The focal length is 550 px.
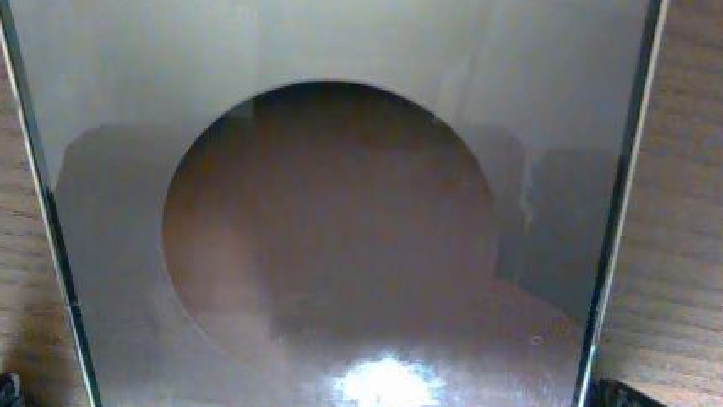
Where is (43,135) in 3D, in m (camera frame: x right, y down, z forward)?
(-0.043, -0.009, 0.070)

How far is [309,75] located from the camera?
69mm

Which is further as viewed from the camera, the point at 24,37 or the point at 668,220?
the point at 668,220

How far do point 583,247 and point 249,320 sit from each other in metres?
0.05

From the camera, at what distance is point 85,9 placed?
6.5 centimetres

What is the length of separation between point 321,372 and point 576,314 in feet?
0.13

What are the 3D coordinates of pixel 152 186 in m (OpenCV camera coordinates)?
(-0.029, -0.002, 0.073)

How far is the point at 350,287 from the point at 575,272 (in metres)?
0.03

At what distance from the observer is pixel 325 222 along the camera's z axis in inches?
3.00

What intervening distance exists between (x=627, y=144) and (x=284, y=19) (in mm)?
48

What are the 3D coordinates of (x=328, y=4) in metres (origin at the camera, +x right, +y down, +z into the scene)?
(-0.004, -0.024, 0.067)

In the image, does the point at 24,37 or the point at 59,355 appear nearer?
the point at 24,37

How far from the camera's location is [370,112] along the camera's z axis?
0.07m

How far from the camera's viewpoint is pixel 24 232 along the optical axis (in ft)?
0.27

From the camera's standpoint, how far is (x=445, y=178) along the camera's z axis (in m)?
0.07

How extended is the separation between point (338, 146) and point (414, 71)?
0.044 ft

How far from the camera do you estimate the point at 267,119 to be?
7.1 centimetres

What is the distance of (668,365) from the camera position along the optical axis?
98 millimetres

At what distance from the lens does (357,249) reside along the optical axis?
0.08 metres
